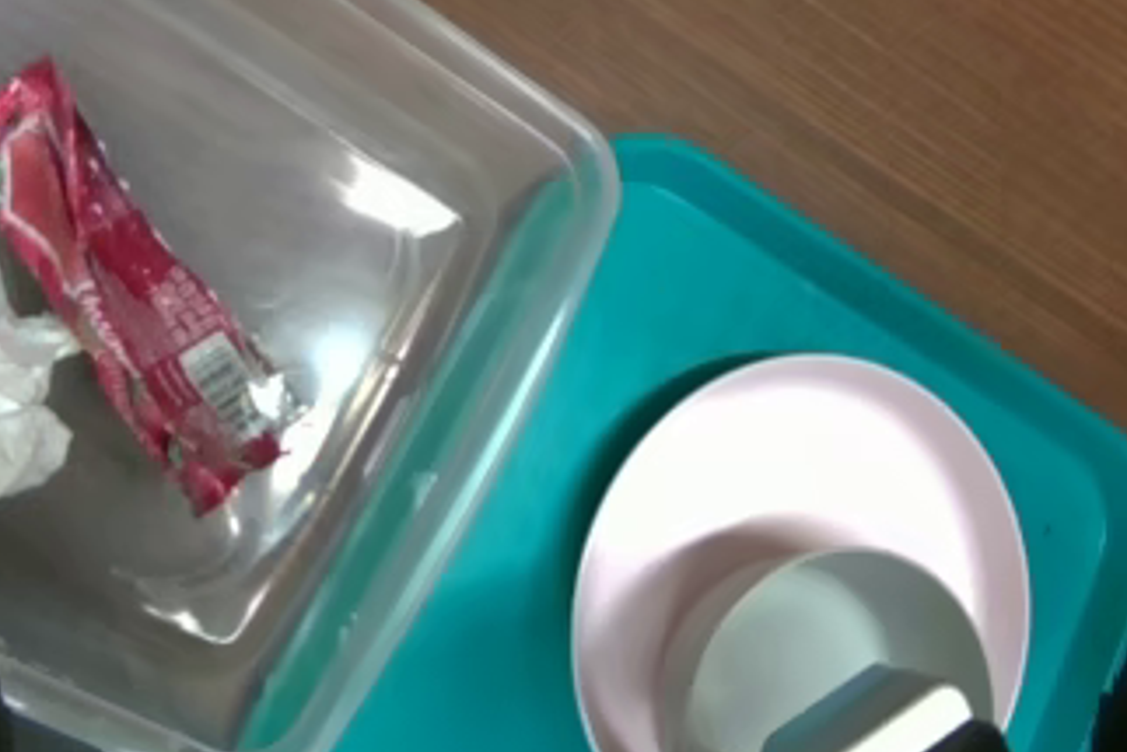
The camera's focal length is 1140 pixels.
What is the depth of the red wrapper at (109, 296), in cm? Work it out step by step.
Real size: about 3.4 cm
Opposite edges: (71, 325), (170, 252)
Size in pixels = sqrt((170 - 71)^2 + (325 - 252)^2) = 123 px
Depth = focal length * real size / size in pixels = 1140 * 3.4 / 123 = 31.5 cm
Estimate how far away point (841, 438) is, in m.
0.42
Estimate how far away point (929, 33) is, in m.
0.46
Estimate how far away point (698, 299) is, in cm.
41.5
